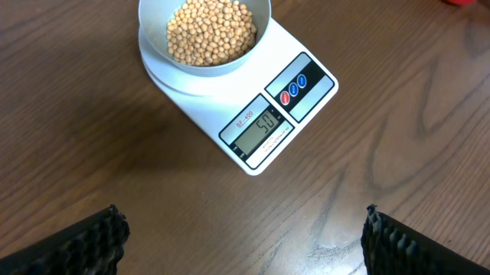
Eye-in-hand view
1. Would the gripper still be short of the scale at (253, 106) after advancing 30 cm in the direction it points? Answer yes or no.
no
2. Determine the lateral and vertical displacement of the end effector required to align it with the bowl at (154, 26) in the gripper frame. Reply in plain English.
Just 8.8 cm to the left and 6.4 cm up.
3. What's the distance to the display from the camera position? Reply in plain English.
That's 27.2 cm.
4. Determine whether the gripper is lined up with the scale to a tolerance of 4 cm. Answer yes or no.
yes
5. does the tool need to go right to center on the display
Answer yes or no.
yes
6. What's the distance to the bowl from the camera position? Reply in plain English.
23.4 cm.
